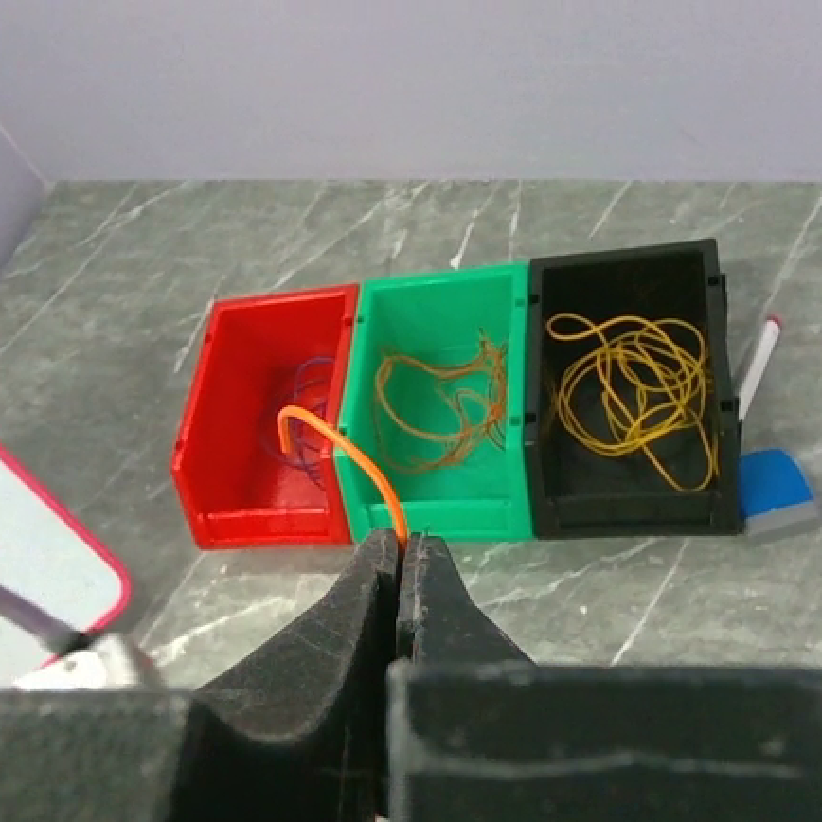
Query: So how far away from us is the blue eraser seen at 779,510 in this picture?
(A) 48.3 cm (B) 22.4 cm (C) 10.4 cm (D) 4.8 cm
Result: (A) 48.3 cm
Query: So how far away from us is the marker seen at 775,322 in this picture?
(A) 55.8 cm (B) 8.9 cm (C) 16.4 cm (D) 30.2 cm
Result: (A) 55.8 cm
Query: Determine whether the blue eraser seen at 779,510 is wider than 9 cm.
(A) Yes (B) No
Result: (B) No
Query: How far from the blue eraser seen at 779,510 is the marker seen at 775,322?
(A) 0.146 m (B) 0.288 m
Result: (A) 0.146 m
